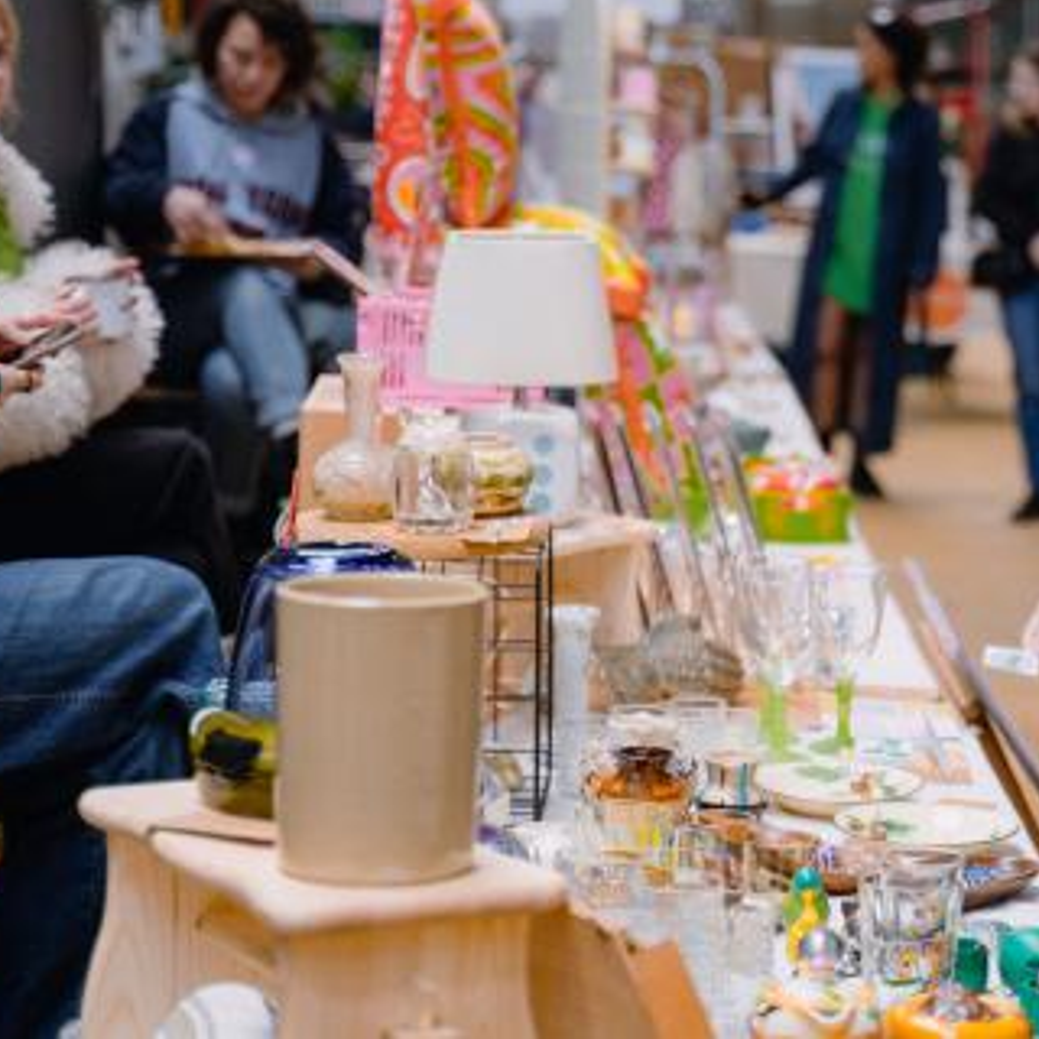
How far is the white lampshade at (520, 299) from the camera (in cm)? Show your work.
Opposite edges: (427, 315), (611, 315)
True span ≈ 19.7 cm
Span in the image = 611 - 427 = 184 px
Focal length ≈ 2630 px
Depth = focal length * true span / span in the image = 2630 * 19.7 / 184 = 281.6 cm
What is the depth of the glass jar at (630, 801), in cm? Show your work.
Opposite edges: (643, 709), (643, 870)
True span ≈ 15.0 cm
Span in the image = 870 - 709 = 161 px
Depth = focal length * true span / span in the image = 2630 * 15.0 / 161 = 245.0 cm
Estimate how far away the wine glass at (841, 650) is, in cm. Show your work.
Opposite edges: (844, 551), (844, 750)
True span ≈ 22.1 cm
Span in the image = 750 - 551 = 199 px
Depth = focal length * true span / span in the image = 2630 * 22.1 / 199 = 292.1 cm
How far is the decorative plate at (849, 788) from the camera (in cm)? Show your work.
Opposite edges: (760, 787), (923, 787)
True span ≈ 16.5 cm
Span in the image = 923 - 760 = 163 px
Depth = focal length * true span / span in the image = 2630 * 16.5 / 163 = 266.2 cm
